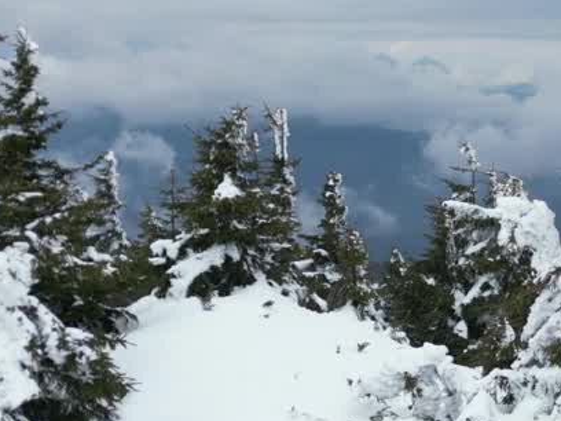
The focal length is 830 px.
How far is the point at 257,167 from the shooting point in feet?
86.1

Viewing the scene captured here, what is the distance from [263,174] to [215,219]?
4.33 metres

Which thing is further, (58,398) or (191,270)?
(191,270)

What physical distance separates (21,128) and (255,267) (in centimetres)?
779

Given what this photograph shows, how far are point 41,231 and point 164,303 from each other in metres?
8.00

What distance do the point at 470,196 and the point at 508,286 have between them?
15.8 ft

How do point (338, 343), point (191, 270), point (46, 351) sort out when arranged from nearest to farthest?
point (46, 351) < point (338, 343) < point (191, 270)

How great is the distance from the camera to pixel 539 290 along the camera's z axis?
52.2 feet

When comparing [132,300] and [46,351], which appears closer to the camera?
[46,351]

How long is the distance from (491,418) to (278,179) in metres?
20.5

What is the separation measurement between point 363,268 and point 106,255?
13112 millimetres

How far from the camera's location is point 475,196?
103ft

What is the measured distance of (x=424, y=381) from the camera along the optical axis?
15.6 metres

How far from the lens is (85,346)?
1406 centimetres

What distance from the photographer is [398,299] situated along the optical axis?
35.3 m

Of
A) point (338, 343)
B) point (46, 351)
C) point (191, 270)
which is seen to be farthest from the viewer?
point (191, 270)

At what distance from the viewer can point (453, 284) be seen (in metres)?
33.5

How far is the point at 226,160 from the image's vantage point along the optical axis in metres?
26.1

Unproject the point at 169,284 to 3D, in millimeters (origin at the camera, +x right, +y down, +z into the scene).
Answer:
(-3176, 2228, 25805)

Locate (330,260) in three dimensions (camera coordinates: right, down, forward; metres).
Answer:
(2.54, 2.42, 39.88)

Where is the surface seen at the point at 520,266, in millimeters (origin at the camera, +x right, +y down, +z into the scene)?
(7996, 1852, 26715)

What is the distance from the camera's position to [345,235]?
3626 centimetres
